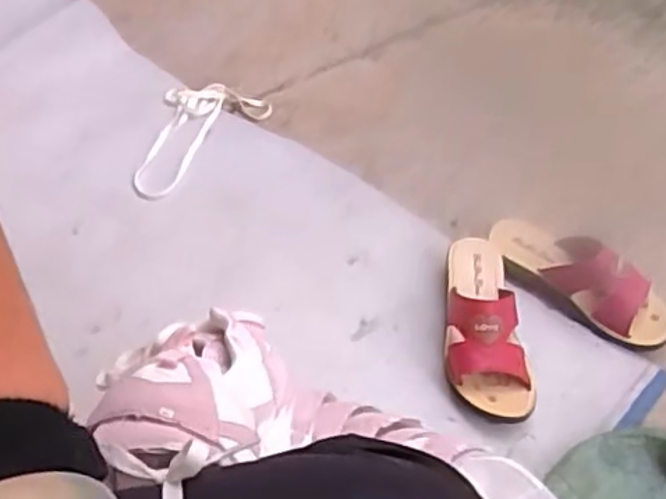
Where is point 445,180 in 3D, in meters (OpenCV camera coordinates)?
(0.156, -0.096, 1.116)

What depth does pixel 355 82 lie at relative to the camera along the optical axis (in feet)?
4.004

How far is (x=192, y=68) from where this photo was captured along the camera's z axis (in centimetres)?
123.6

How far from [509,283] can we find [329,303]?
0.214 meters

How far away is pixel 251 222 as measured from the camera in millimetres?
1041

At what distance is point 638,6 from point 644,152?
35.1cm

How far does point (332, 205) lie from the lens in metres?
1.043

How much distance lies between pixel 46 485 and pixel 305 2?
4.081 ft

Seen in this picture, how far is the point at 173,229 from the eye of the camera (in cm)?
102.9

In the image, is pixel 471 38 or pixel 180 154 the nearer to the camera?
pixel 180 154

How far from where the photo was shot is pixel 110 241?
1.011 metres

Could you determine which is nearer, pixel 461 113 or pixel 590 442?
pixel 590 442

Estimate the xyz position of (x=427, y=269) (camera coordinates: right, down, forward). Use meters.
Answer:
(0.113, 0.024, 0.961)

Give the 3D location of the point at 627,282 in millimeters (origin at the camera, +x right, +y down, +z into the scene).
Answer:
(331, 37, 900)

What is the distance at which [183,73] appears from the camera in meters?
1.238

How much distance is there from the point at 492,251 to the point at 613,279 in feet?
0.456

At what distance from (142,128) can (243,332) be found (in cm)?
55.0

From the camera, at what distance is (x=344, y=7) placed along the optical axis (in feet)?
4.371

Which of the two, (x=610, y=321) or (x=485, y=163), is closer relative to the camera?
(x=610, y=321)

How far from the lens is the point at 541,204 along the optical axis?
1.098 meters

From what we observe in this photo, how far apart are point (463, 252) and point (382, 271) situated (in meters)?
0.101

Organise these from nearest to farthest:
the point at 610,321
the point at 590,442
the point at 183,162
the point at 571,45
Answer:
the point at 590,442, the point at 610,321, the point at 183,162, the point at 571,45

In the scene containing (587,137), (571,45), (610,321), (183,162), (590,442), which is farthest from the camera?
(571,45)
